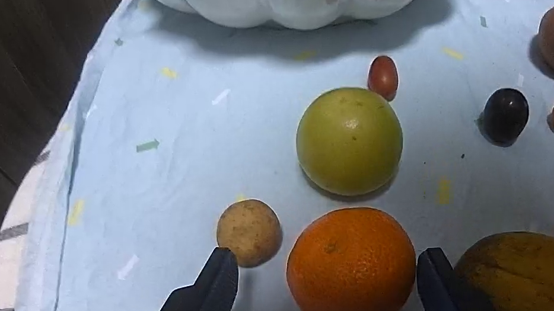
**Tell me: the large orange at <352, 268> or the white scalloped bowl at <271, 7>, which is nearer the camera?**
large orange

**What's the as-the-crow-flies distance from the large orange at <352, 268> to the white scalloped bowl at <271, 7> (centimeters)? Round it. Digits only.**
15

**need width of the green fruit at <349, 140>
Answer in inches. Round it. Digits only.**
2

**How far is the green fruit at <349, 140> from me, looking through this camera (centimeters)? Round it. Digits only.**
14

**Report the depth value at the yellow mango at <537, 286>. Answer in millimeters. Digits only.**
109

